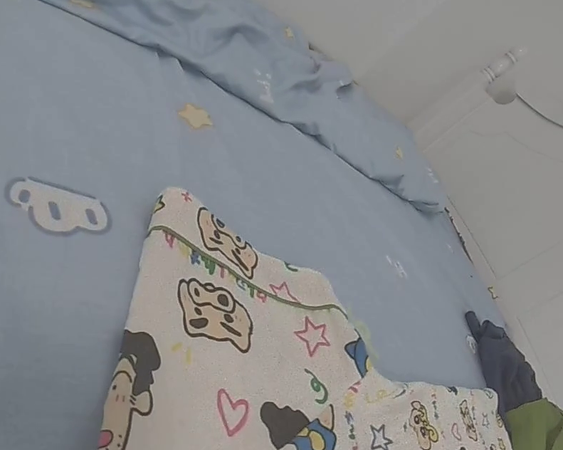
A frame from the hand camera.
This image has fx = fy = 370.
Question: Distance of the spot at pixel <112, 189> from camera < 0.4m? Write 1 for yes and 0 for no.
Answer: 1

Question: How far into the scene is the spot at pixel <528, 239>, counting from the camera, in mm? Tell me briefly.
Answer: The spot at pixel <528, 239> appears at a camera distance of 1037mm.

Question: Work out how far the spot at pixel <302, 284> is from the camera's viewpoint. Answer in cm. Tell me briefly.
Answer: Looking through the camera, the spot at pixel <302, 284> is about 26.6cm away.

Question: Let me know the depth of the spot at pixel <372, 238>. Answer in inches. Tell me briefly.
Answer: From the viewpoint of this photo, the spot at pixel <372, 238> is 18.7in away.

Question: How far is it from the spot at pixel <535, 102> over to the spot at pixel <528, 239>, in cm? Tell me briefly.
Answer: The distance of the spot at pixel <535, 102> from the spot at pixel <528, 239> is about 47.9cm.

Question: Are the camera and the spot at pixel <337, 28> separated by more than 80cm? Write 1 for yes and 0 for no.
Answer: 1

